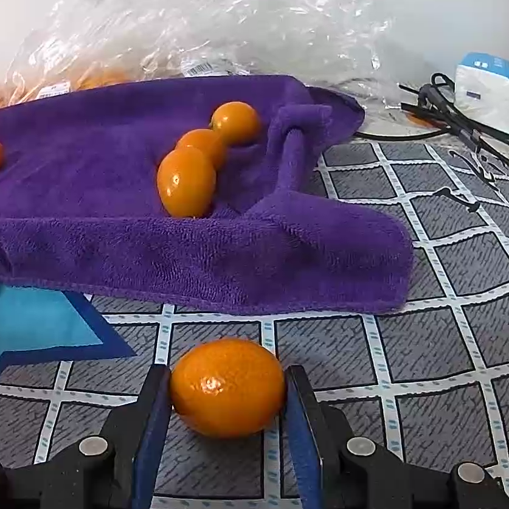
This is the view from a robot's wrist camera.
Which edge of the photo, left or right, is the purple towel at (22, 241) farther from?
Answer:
right
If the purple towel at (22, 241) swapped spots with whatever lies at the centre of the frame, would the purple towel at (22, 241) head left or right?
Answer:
right
